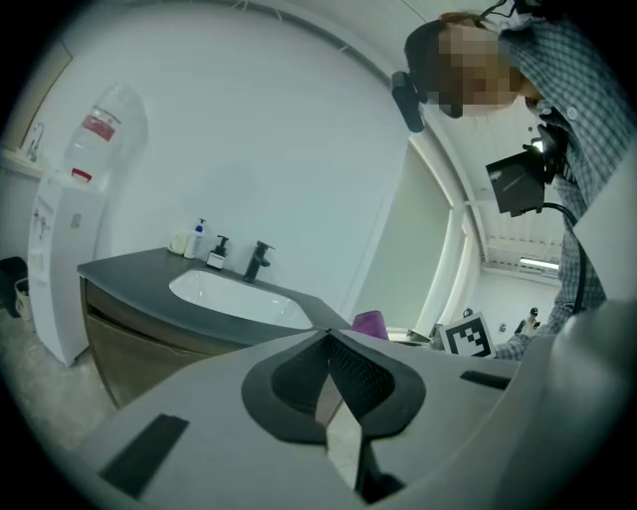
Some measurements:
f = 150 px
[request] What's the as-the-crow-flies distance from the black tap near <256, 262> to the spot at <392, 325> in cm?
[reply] 169.1
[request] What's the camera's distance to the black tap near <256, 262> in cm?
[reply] 62.9
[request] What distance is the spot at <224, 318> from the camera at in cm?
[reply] 29.7
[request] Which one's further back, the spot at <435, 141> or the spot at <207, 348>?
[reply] spot at <435, 141>
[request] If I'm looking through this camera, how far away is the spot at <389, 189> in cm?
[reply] 107.1
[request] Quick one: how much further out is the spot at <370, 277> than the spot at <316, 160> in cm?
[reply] 51.2
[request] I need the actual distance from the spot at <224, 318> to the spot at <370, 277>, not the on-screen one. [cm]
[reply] 118.6
